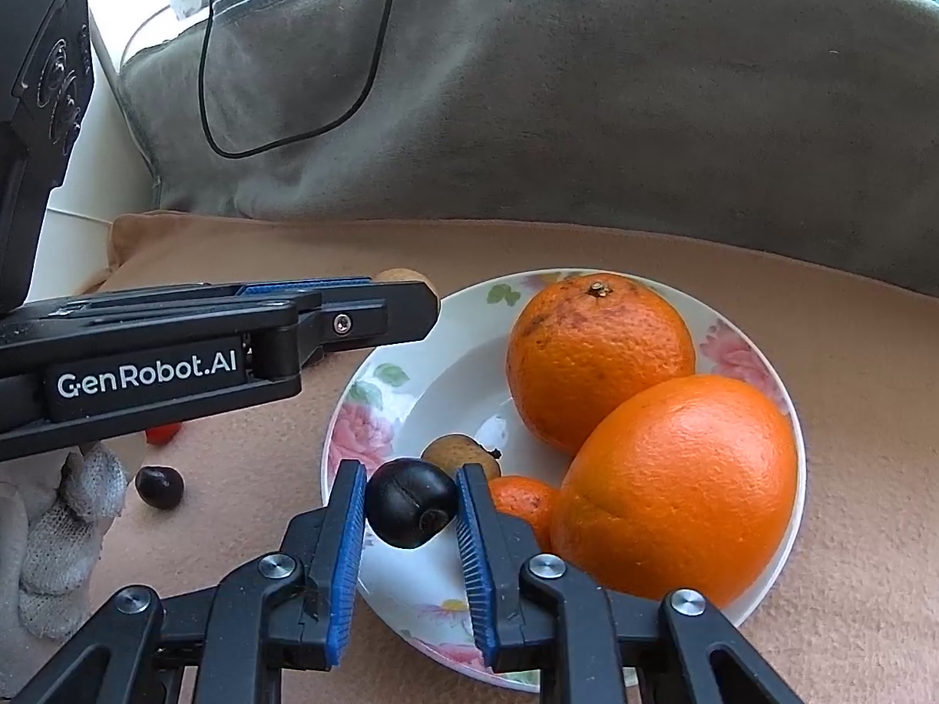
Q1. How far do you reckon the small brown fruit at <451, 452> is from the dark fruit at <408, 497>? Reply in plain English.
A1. The small brown fruit at <451, 452> and the dark fruit at <408, 497> are 2.4 inches apart.

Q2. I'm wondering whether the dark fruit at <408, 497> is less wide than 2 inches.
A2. yes

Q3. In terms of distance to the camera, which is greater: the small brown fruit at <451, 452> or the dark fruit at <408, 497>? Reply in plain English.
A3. Comparing how far the small brown fruit at <451, 452> and the dark fruit at <408, 497> are from the camera, the farther is the small brown fruit.

